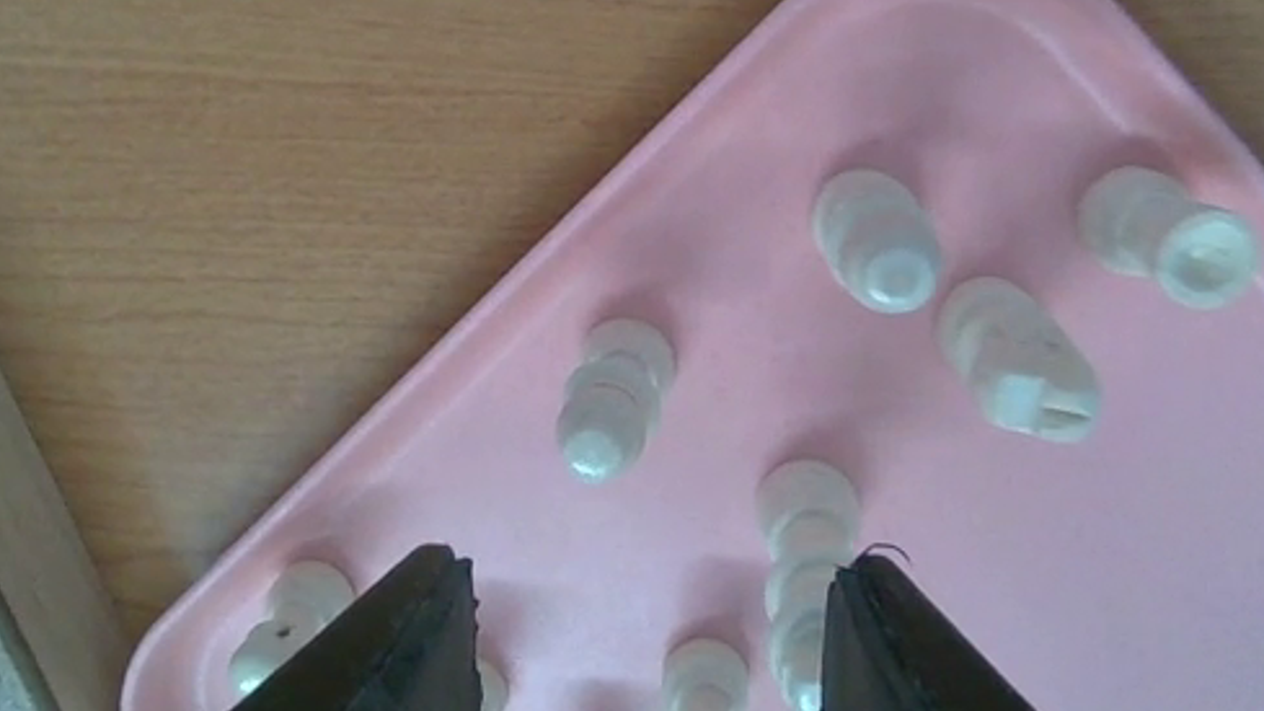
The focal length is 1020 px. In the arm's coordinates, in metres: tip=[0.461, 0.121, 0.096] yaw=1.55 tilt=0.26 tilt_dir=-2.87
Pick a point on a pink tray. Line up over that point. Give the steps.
Pink tray: pixel (1223, 588)
Spot straight below the gripper: (699, 355)
Error right in the image ~ 0.092 m
Error up in the image ~ -0.040 m
Image right, in the arm's axes = (cos(yaw), sin(yaw)) = (cos(1.55), sin(1.55)) = (0.021, 1.000)
Image up, in the arm's axes = (-sin(yaw), cos(yaw)) = (-1.000, 0.021)
Move = error right * image right + error up * image up = 0.092 * (0.021, 1.000) + (-0.040) * (-1.000, 0.021) = (0.042, 0.091) m
Target = tip + move = (0.461, 0.121) + (0.042, 0.091) = (0.503, 0.212) m
Distance to move = sqrt(0.042**2 + 0.091**2) = 0.100 m
Lined up before the move (within 0.02 m)? 0.100 >= 0.02, so no
